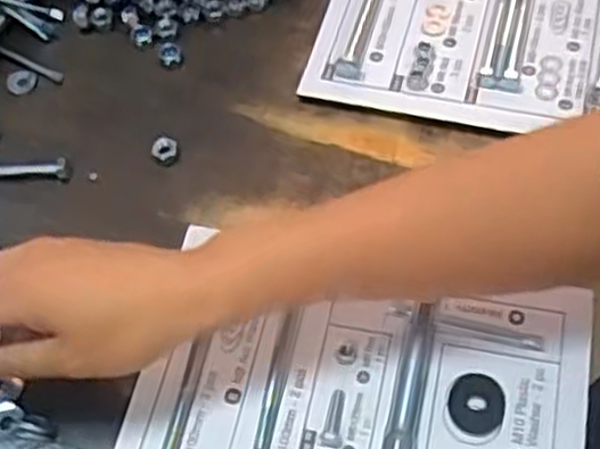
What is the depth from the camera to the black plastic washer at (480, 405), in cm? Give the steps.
Edges: (476, 373), (476, 438)
Physical size across the line of sight ≈ 3.5 cm
Apparent size = 438 - 373 = 65 px
Focal length ≈ 860 px
Depth = focal length · physical size / apparent size = 860 · 3.5 / 65 = 46.3 cm
